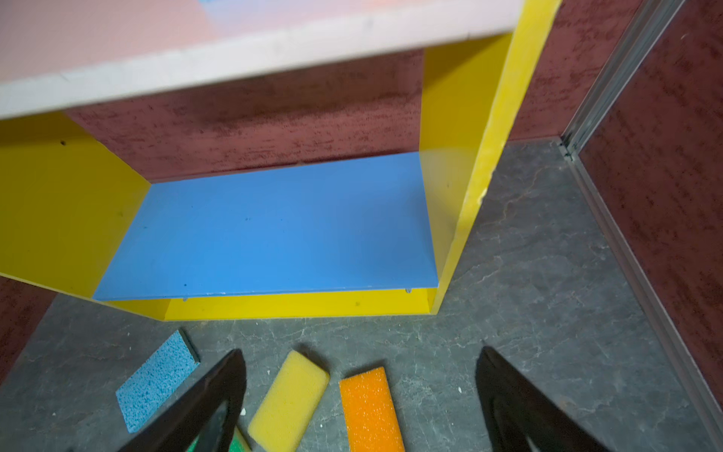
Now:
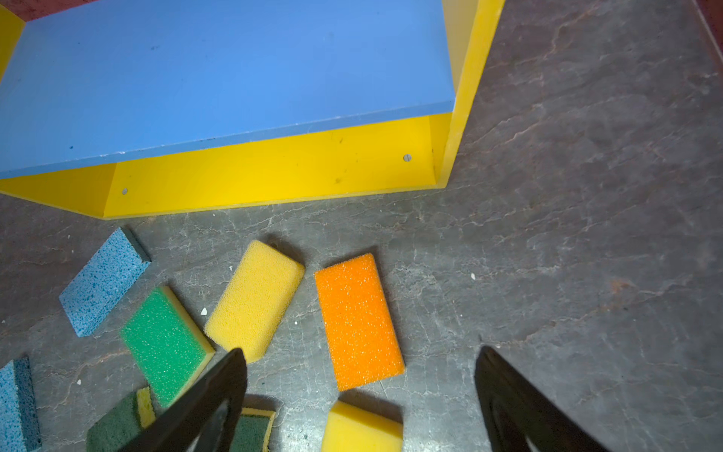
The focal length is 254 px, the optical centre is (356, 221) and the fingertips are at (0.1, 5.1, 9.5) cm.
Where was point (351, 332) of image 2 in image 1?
[368, 436]
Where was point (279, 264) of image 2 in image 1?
[311, 373]
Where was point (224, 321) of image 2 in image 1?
[264, 423]
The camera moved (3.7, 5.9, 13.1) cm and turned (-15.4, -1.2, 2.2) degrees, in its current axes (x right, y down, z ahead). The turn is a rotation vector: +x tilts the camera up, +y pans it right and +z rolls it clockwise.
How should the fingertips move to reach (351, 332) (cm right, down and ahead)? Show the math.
Same point in image 1: (368, 436)
Lens distortion: small
Without the rotation = (368, 436) rotated by (15.4, 1.2, -2.2) degrees = (377, 338)
Disparity in x = 377 - 351 = 26 px
Pixels from centre = 377 - 356 = 21 px
Depth = (focal length * move right - pixels from centre * move ahead) / disparity = (254 * 3.7 - 21 * 13.1) / 26 = (939.8 - 275.1) / 26 = 664.7 / 26 = 25.6 cm
Right of the camera ~ -0.6 cm
Down from the camera ~ 10.4 cm
From the fingertips = (right, down, depth) - fingertips = (-0.6, 10.4, 25.6) - (0.1, 5.1, 9.5) = (-0.7, 5.3, 16.1) cm
Between the fingers? no
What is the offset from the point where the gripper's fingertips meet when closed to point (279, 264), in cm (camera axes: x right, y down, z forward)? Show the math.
Same point in image 1: (311, 373)
Lens distortion: small
Without the rotation = (311, 373) rotated by (15.4, 1.2, -2.2) degrees = (325, 292)
Disparity in x = 325 - 279 = 46 px
Pixels from centre = 325 - 356 = -31 px
Depth = (focal length * move right - pixels from centre * move ahead) / disparity = (254 * 3.7 - (-31) * 13.1) / 46 = (939.8 - (-406.1)) / 46 = 1345.9 / 46 = 29.3 cm
Right of the camera ~ -8.9 cm
Down from the camera ~ 4.7 cm
From the fingertips = (right, down, depth) - fingertips = (-8.9, 4.7, 29.3) - (0.1, 5.1, 9.5) = (-9.0, -0.4, 19.8) cm
Between the fingers? no
